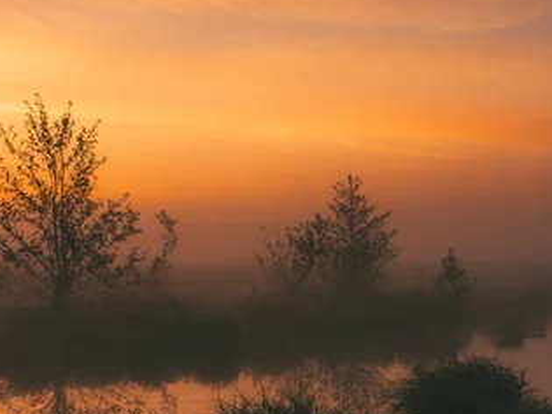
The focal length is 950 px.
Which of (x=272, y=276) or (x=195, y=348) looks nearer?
(x=195, y=348)

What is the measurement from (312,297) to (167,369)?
399 inches

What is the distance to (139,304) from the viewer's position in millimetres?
37542

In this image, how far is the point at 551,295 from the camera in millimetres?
63156

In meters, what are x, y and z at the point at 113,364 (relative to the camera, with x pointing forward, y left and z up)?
(34.67, 5.83, -5.65)

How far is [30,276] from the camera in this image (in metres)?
33.2

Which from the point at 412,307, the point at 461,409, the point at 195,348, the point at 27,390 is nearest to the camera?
the point at 461,409

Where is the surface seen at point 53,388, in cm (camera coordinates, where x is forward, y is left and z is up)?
(3051, 698, -572)

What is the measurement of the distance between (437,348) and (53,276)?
53.2 feet

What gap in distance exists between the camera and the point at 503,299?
59071mm

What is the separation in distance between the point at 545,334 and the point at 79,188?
85.7 ft

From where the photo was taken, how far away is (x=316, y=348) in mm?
38885

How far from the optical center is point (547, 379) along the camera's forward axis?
2724 centimetres

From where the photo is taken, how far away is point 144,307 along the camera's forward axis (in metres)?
37.6

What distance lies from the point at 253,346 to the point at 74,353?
7469mm

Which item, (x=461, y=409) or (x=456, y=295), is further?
(x=456, y=295)

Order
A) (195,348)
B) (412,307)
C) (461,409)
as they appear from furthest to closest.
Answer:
(412,307), (195,348), (461,409)

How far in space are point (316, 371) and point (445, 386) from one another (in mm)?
19580

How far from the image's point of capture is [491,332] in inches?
1845

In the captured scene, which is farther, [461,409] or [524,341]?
[524,341]

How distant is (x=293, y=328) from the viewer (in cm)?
4080

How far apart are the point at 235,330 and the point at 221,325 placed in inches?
24.0

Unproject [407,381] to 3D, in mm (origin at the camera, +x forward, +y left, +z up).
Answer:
(14305, -1995, -2654)
